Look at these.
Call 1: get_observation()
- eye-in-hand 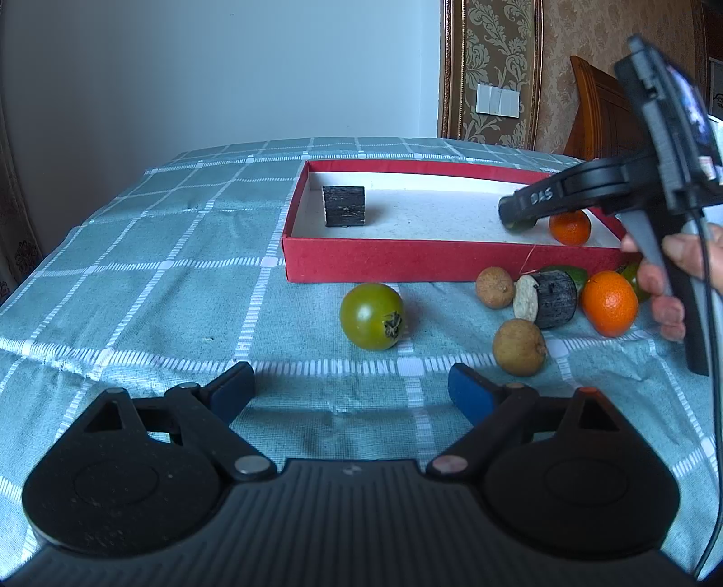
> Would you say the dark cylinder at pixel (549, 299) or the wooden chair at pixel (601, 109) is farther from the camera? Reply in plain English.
For the dark cylinder at pixel (549, 299) versus the wooden chair at pixel (601, 109), the deeper object is the wooden chair.
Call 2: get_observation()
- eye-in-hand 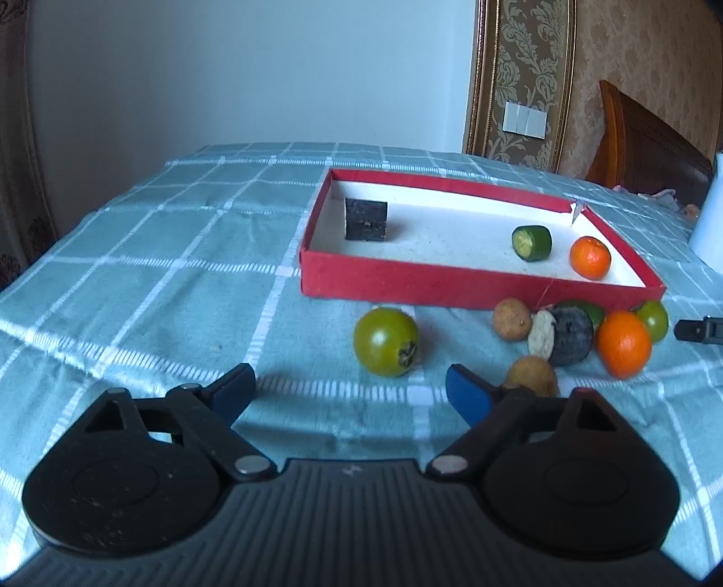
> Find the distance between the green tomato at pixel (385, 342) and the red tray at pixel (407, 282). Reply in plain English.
A string stretched from the green tomato at pixel (385, 342) to the red tray at pixel (407, 282) would measure 6.1 cm.
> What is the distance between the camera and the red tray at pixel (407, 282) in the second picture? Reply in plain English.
Along the camera's viewing axis, the red tray at pixel (407, 282) in the second picture is 20.6 cm out.
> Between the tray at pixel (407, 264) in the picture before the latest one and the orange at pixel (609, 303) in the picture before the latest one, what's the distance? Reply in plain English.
From the tray at pixel (407, 264) in the picture before the latest one to the orange at pixel (609, 303) in the picture before the latest one it is 13.5 cm.
